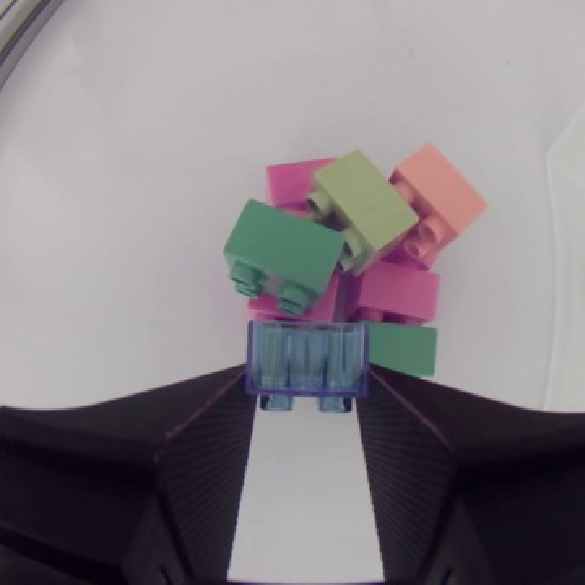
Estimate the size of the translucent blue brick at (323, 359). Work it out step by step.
Physical size ≈ 3.0 cm
Opposite edges: (247, 357), (367, 361)
Size in pixels = √((367 − 247)² + (361 − 357)²) = 120 px
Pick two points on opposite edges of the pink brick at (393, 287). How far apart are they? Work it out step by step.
Physical size ≈ 2.2 cm
Opposite edges: (390, 320), (396, 264)
Size in pixels = √((396 − 390)² + (320 − 264)²) = 56 px
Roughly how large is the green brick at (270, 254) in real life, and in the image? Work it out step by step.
Physical size ≈ 3.1 cm
Opposite edges: (230, 238), (329, 279)
Size in pixels = √((329 − 230)² + (279 − 238)²) = 107 px
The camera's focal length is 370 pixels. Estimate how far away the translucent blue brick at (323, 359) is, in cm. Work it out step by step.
Depth = focal length × physical size / size in pixels = 370 × 3.0 / 120 = 9.2 cm
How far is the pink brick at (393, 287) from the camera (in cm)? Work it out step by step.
Depth = focal length × physical size / size in pixels = 370 × 2.2 / 56 = 14.5 cm
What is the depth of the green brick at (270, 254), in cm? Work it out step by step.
Depth = focal length × physical size / size in pixels = 370 × 3.1 / 107 = 10.7 cm
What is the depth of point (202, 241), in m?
0.169
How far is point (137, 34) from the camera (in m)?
0.207
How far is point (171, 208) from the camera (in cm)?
17.2
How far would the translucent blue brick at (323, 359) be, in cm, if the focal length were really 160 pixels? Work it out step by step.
Depth = focal length × physical size / size in pixels = 160 × 3.0 / 120 = 4.0 cm
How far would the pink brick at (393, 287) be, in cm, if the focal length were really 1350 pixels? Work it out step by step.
Depth = focal length × physical size / size in pixels = 1350 × 2.2 / 56 = 53.0 cm
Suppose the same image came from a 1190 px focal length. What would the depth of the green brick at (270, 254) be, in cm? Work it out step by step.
Depth = focal length × physical size / size in pixels = 1190 × 3.1 / 107 = 34.5 cm
